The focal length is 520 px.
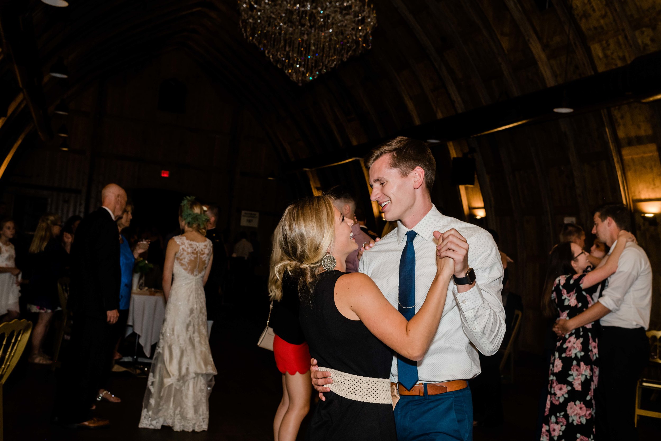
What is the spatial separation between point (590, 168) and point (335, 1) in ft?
14.2

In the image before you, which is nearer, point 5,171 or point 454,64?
point 454,64

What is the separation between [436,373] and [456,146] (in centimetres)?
800

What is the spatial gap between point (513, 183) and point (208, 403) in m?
6.20

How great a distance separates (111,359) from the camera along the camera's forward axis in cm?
485

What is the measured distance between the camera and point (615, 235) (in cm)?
376

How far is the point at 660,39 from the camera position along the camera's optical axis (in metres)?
5.93

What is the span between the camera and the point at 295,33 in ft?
25.3

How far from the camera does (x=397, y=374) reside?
1860 mm

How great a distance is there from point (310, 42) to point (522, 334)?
19.2ft

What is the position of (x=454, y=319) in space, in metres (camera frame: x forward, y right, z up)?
(1.84, 0.44, -0.35)

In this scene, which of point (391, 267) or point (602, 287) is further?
point (602, 287)

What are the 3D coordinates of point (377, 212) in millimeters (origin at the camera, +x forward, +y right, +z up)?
(11703, 1078, 192)

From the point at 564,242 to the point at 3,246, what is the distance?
5861 mm

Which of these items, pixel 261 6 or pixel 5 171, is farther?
pixel 5 171

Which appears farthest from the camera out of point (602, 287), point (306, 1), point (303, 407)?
point (306, 1)

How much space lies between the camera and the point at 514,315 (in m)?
6.06

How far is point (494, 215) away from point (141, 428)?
689 centimetres

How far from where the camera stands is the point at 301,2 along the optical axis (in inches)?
289

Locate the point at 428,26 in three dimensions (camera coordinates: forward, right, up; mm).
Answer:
(8750, 1668, 3287)

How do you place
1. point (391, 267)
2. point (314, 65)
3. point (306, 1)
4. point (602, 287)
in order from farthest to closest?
point (314, 65) > point (306, 1) > point (602, 287) > point (391, 267)

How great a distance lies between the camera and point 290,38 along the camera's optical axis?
8406mm

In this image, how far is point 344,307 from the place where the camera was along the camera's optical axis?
1735mm
